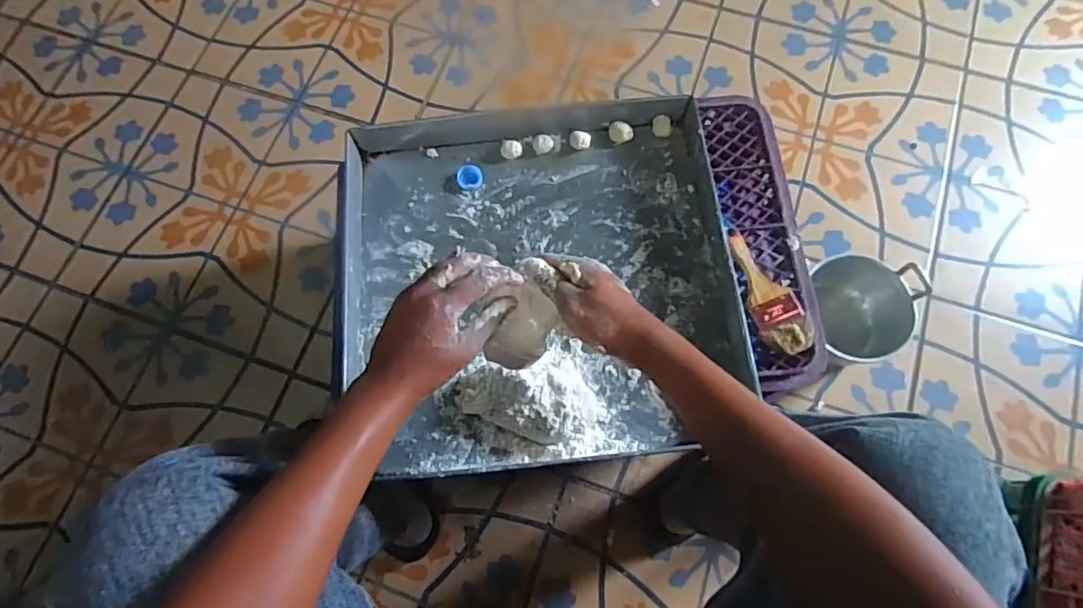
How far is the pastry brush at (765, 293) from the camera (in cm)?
70.1
